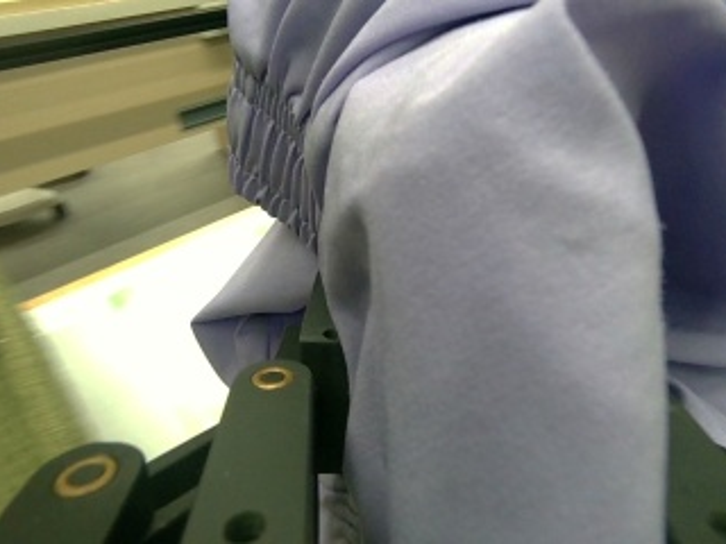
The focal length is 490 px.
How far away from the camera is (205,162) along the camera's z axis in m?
1.979

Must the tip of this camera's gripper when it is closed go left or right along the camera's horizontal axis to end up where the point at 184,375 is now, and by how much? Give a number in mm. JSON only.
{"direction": "left", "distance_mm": 145}

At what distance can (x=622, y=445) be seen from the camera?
52 mm

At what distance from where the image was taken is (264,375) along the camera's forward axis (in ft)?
0.281

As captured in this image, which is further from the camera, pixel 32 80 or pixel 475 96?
pixel 32 80

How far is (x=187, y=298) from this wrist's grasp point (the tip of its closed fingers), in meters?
0.367

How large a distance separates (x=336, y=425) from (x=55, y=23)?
1280mm

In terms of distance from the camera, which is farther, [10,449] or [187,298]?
[187,298]

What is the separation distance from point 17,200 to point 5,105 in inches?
20.71

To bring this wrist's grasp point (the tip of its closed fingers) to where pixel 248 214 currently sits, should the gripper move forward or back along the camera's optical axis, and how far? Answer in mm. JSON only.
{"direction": "forward", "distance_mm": 437}

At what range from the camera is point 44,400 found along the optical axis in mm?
253

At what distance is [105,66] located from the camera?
1.224m

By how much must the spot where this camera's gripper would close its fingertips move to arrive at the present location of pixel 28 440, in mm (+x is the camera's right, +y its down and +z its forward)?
(-234, 105, 214)

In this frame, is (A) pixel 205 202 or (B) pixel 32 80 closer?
(B) pixel 32 80

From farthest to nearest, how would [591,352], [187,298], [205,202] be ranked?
[205,202], [187,298], [591,352]

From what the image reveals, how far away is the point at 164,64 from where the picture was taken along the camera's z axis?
131.5cm

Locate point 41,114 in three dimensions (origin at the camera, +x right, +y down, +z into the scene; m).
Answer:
(-0.771, -0.379, 1.182)

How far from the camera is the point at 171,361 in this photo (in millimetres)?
382

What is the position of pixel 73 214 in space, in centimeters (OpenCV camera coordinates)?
(-98.9, -19.8, 168.5)

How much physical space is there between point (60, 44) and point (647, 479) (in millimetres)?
1331

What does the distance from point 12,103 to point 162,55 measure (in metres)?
0.371

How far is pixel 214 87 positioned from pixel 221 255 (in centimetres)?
112.5

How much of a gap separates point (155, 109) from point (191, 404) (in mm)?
1232

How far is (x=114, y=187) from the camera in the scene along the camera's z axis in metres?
1.833

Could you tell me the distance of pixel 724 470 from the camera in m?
0.062

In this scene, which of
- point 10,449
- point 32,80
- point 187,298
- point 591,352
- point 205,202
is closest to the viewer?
point 591,352

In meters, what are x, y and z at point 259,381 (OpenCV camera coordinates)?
(-0.018, 0.019, 0.084)
